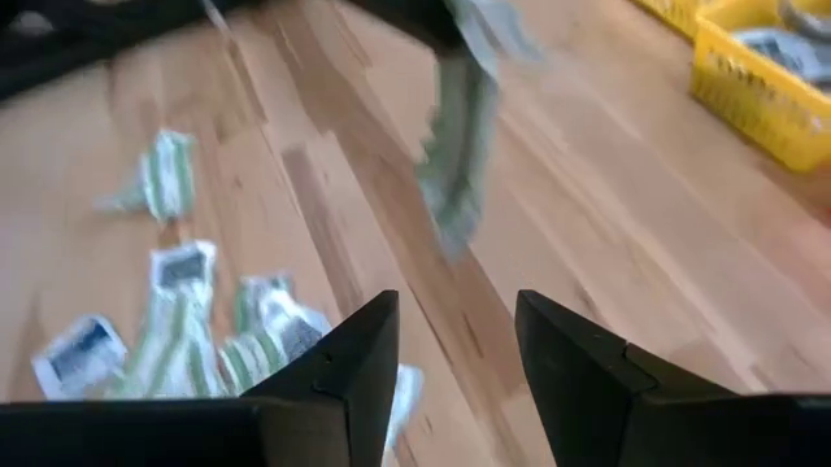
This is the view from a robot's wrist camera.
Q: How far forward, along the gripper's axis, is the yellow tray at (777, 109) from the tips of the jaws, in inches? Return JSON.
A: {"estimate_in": 5.7}
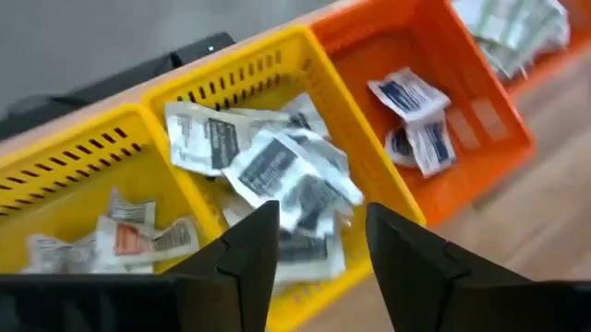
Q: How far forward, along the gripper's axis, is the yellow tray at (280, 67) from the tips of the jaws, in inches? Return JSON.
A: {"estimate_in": 4.8}
